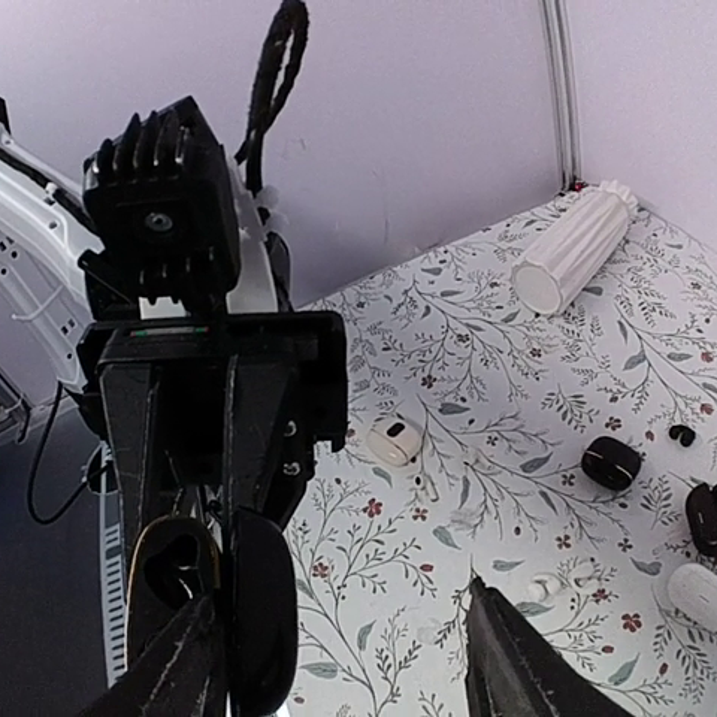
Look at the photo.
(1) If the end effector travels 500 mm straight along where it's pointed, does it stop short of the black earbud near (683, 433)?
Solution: No.
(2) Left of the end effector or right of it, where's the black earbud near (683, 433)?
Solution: Right.
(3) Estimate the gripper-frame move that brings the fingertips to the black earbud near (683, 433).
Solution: Right: 326 mm; down: 150 mm; forward: 267 mm.
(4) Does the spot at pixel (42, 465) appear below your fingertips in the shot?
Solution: No.
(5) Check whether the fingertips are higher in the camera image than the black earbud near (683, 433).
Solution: No.
